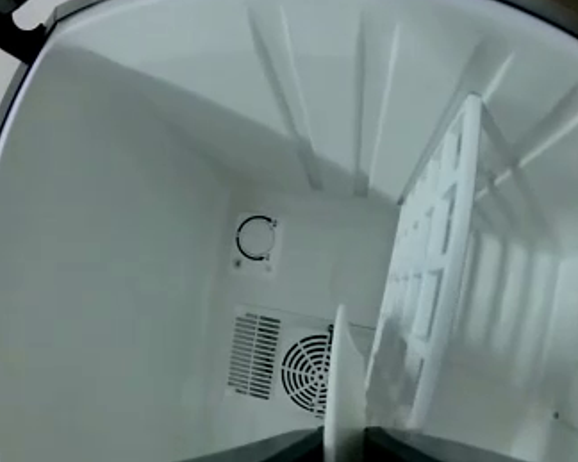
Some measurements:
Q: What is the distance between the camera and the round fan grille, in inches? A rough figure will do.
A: 10 in
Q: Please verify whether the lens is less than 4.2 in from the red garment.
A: Can't see any red garment
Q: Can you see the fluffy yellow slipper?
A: No
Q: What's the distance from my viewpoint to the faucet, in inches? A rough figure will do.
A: No faucet in this image
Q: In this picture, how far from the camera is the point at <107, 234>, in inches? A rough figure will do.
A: 7 in
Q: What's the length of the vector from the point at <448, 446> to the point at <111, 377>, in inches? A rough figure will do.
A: 9 in
